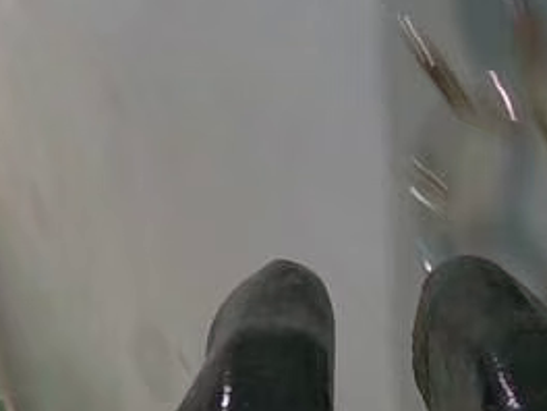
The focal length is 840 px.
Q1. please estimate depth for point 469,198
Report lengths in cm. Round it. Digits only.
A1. 15

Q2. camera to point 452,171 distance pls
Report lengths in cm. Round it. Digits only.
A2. 16

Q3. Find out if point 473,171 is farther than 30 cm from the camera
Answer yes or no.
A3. No

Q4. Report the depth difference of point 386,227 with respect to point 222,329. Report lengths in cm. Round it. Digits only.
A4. 11

